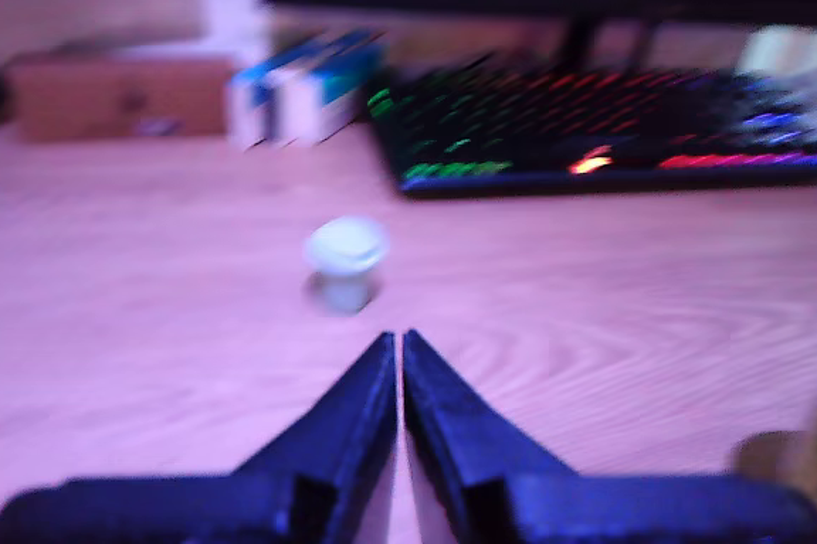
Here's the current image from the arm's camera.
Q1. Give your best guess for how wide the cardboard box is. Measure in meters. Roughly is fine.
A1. 0.06 m

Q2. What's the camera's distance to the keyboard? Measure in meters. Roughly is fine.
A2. 0.43 m

